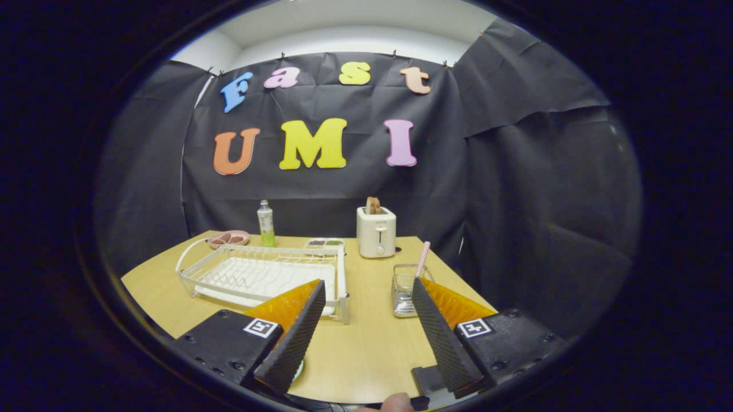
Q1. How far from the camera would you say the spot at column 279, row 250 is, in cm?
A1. 51.2cm

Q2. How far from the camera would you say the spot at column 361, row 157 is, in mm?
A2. 897mm

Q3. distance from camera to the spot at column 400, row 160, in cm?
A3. 93.3cm

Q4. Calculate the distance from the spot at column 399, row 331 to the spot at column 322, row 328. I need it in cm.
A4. 13.5cm

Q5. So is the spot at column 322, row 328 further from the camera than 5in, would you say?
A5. yes

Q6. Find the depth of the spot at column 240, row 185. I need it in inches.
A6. 31.3in

